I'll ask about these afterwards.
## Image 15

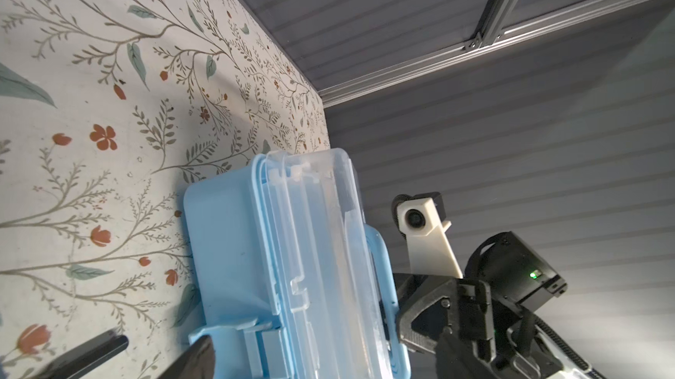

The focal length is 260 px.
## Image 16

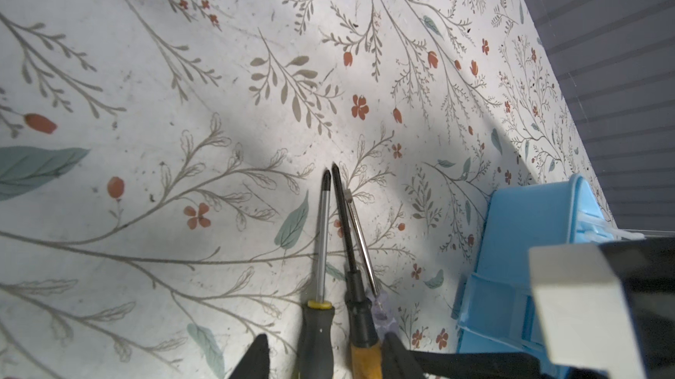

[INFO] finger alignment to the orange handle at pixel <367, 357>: right: 1.1 in; down: 2.5 in
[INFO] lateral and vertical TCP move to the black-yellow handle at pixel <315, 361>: left: 0.2 in; down: 1.8 in
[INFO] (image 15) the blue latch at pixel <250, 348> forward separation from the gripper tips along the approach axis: 2.0 in
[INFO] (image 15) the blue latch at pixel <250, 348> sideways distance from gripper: left: 1.8 in
